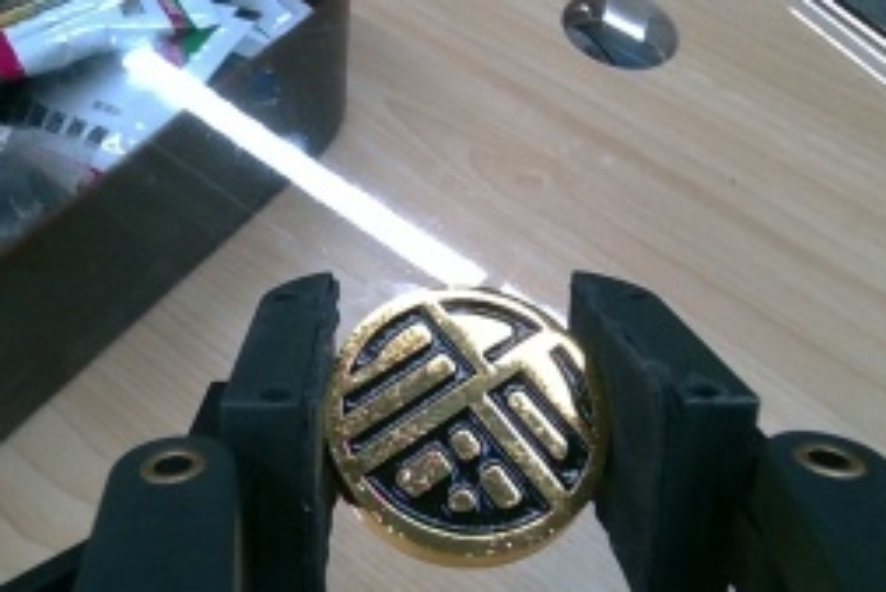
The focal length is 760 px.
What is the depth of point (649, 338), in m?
0.084
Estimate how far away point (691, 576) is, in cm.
7.7
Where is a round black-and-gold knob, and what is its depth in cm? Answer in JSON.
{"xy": [464, 422], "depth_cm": 8.7}
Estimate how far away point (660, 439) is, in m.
0.073
